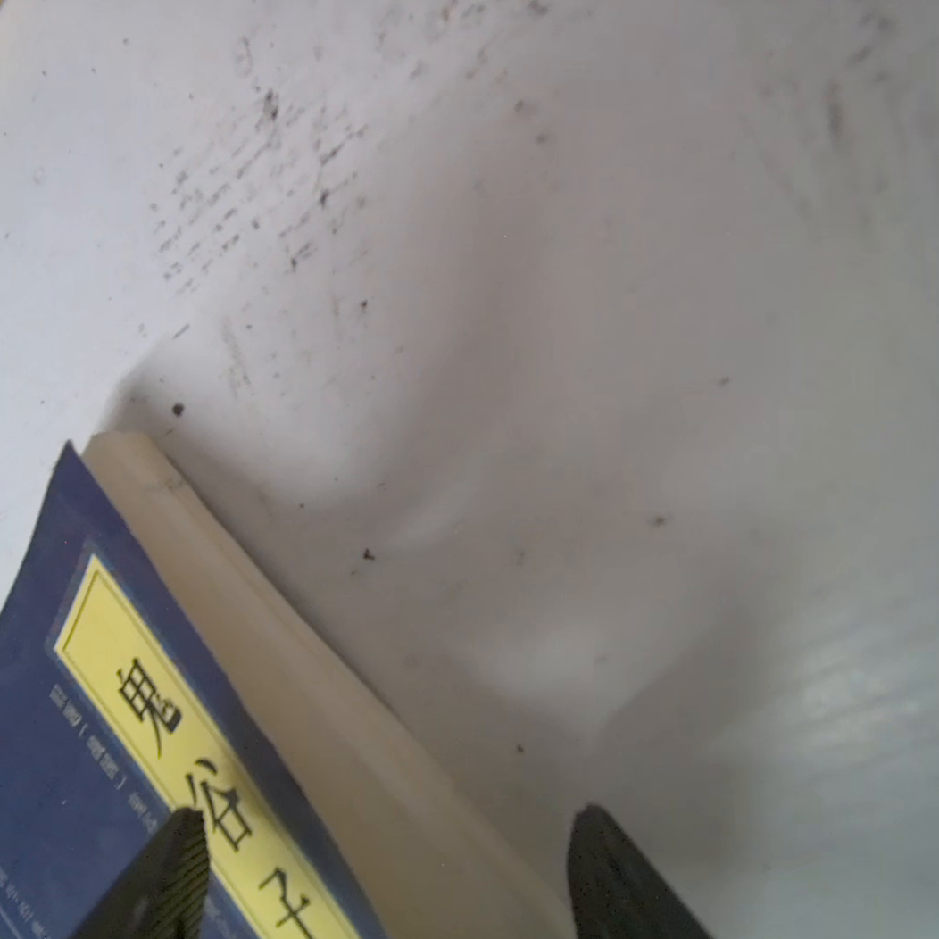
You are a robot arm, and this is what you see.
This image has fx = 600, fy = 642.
Lining the jaws up with the book requires a translation of 42 mm left and 7 mm up.
Measured along the approach axis, the fingertips are short of the book by 22 mm.
